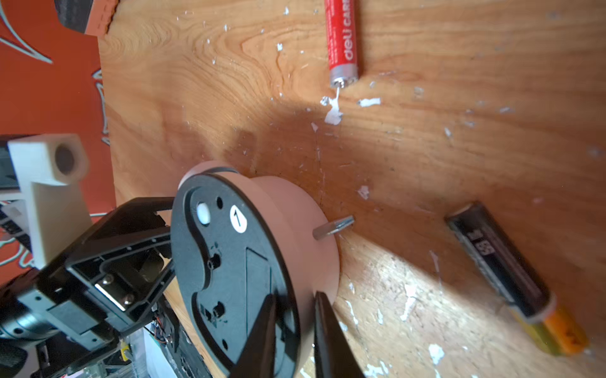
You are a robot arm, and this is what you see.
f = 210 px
| Fingers up or down in cam image for the black battery at <502, 262> | up |
| Fingers up or down in cam image for the red battery at <343, 43> | up |
| the black battery at <502, 262> offset left or right of the gripper (mm; count right as positive) | 70 |
| fingertip approach offset of the red battery at <343, 43> (mm) | 53 |
